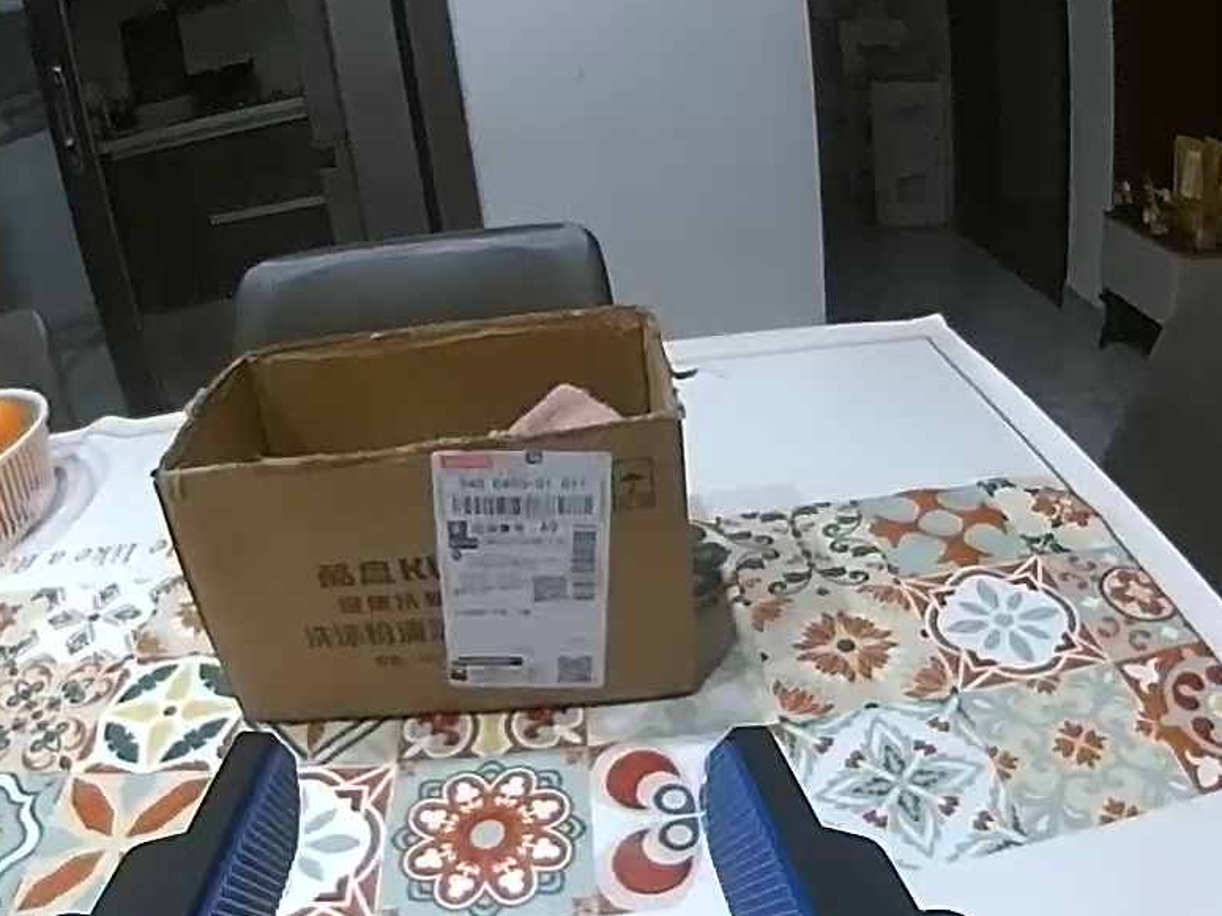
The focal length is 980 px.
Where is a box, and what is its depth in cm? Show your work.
Location: (339, 480)
Endpoints: (174, 541), (685, 498)
Apparent span = sqrt((685 - 174)^2 + (541 - 498)^2) = 513 px
True span ≈ 23.2 cm
Depth = focal length * true span / apparent span = 980 * 23.2 / 513 = 44.3 cm
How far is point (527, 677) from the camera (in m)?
0.462
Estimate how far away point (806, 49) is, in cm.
145.6
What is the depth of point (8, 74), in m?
1.618
